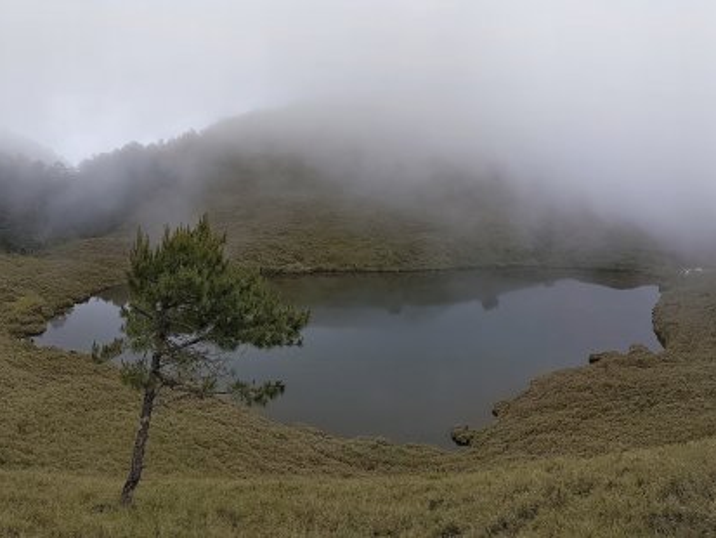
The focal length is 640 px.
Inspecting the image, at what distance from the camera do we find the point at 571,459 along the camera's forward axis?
26.1 m

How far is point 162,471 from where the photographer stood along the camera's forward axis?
30.3 meters

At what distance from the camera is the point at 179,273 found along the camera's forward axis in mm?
18303

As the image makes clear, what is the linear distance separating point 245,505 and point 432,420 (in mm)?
25233

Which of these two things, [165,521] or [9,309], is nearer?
[165,521]

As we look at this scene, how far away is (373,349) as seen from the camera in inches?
2540

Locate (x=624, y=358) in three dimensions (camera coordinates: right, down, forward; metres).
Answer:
(21.93, 7.36, 53.69)

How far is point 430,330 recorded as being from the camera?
75.1 m

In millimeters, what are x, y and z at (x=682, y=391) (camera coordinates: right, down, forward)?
(20670, 7816, 41795)

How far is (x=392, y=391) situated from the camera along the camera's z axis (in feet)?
167

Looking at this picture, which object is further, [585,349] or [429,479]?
[585,349]

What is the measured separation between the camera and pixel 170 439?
35.3 metres

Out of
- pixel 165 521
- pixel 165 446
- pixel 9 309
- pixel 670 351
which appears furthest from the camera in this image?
pixel 9 309

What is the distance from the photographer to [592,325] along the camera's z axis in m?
78.3

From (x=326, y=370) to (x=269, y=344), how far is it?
36.3 meters

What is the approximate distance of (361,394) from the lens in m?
49.7

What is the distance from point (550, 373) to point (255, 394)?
3909cm

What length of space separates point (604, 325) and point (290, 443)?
51672mm

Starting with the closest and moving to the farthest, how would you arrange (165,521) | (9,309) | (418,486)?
(165,521), (418,486), (9,309)

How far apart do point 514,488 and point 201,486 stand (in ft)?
38.6

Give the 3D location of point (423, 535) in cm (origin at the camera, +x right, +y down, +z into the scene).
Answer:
(179, 729, 1766)

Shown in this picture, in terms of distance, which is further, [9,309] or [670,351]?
[9,309]

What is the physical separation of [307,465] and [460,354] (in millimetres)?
30979
